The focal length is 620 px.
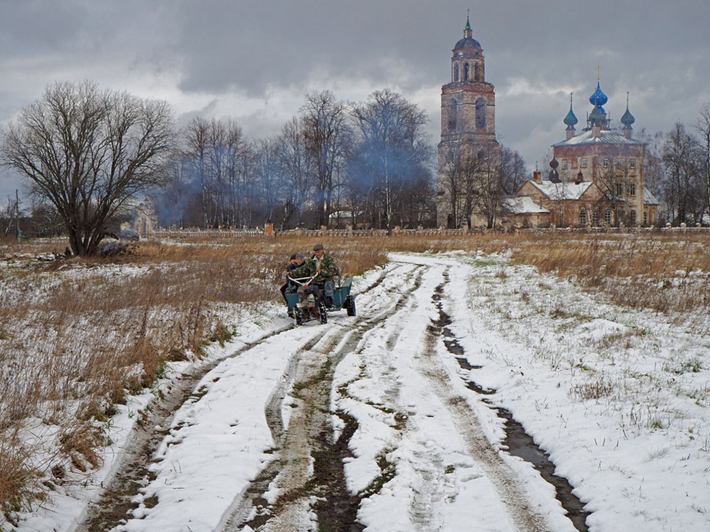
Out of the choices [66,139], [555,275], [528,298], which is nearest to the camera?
[528,298]

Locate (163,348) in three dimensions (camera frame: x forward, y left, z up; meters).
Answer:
(8.49, 2.61, -1.13)

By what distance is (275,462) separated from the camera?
5.27m

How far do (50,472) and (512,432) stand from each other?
4.14m

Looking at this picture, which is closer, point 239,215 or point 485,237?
point 485,237

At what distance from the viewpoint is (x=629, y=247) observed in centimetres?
2695

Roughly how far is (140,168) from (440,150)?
5408cm

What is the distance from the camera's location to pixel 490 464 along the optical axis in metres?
5.24

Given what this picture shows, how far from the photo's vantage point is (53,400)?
245 inches

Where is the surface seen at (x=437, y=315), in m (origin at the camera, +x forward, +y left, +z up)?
(13.11, -1.74, -1.05)

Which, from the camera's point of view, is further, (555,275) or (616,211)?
(616,211)

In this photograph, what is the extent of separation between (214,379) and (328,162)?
162 feet

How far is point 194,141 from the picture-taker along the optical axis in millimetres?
64625

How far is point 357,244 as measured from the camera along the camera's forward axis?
33094 mm

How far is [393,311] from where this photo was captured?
13.5 meters

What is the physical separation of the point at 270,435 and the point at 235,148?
62.6 metres

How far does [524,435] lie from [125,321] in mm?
7063

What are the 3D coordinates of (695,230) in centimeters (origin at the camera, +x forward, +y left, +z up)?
(4519, -2471, 258)

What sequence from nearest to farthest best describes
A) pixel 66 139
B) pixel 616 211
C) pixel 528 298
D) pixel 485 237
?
pixel 528 298, pixel 66 139, pixel 485 237, pixel 616 211

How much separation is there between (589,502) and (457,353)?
16.5ft

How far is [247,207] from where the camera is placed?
7331 cm

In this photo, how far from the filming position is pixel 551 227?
2601 inches

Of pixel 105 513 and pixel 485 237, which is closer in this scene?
pixel 105 513
